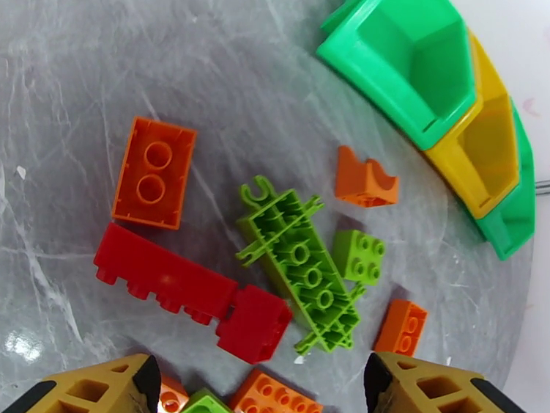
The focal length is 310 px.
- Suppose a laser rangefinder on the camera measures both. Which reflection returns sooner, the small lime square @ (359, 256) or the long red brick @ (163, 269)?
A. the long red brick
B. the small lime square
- A
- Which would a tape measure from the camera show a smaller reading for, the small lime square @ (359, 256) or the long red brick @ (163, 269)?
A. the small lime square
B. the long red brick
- B
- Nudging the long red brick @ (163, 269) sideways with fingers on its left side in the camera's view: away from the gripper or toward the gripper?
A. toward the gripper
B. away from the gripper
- A
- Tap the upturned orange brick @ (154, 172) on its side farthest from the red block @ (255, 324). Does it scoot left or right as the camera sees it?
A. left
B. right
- B
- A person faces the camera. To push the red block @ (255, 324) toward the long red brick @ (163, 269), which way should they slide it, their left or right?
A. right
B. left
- A
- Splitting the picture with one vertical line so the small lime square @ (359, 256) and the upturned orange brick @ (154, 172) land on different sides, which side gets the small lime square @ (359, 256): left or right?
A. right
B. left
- A
